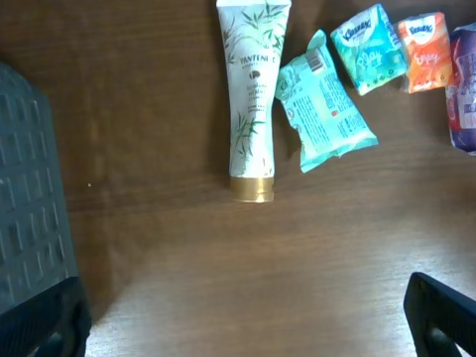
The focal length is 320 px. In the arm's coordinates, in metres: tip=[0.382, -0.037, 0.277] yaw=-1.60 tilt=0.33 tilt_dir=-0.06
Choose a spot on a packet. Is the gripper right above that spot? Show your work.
Packet: at (325, 119)
Where the gripper would land: (245, 181)
Error right in the image ≈ 0.082 m
Error up in the image ≈ 0.064 m
Image right, in the arm's axes = (cos(yaw), sin(yaw)) = (cos(-1.60), sin(-1.60)) = (-0.029, -1.000)
Image up, in the arm's axes = (-sin(yaw), cos(yaw)) = (1.000, -0.029)
Move = error right · image right + error up · image up = 0.082 · (-0.029, -1.000) + 0.064 · (1.000, -0.029) = (0.062, -0.084) m
Goal = tip + move = (0.382, -0.037) + (0.062, -0.084) = (0.444, -0.121) m
Length of the move = √(0.062² + (-0.084)²) = 0.104 m
Lined up (within 0.02 m)? 0.104 ≥ 0.02, so no
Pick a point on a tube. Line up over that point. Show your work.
Tube: at (253, 19)
Where the gripper would land: (245, 181)
Error right in the image ≈ 0.007 m
Error up in the image ≈ 0.163 m
Image right, in the arm's axes = (cos(yaw), sin(yaw)) = (cos(-1.60), sin(-1.60)) = (-0.029, -1.000)
Image up, in the arm's axes = (-sin(yaw), cos(yaw)) = (1.000, -0.029)
Move = error right · image right + error up · image up = 0.007 · (-0.029, -1.000) + 0.163 · (1.000, -0.029) = (0.163, -0.012) m
Goal = tip + move = (0.382, -0.037) + (0.163, -0.012) = (0.545, -0.049) m
Length of the move = √(0.163² + (-0.012)²) = 0.163 m
Lined up already (within 0.02 m)? 0.163 ≥ 0.02, so no
